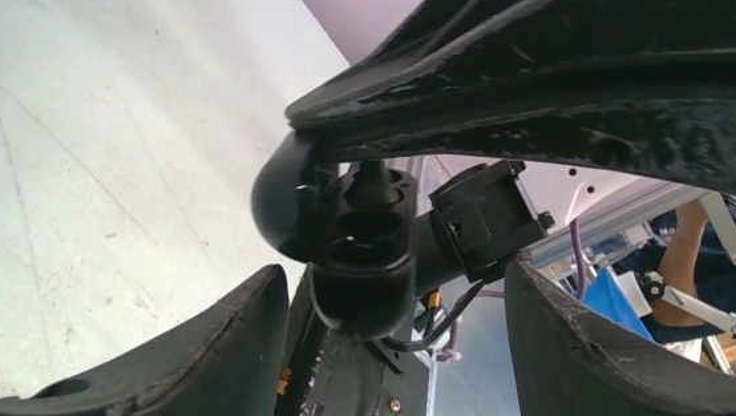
- relative depth the surface at (441, 334) wrt the surface at (9, 348): 28.1 cm
- distance from camera to the surface at (699, 319): 137.7 cm
- the surface at (299, 43) distance from lens: 60.3 cm
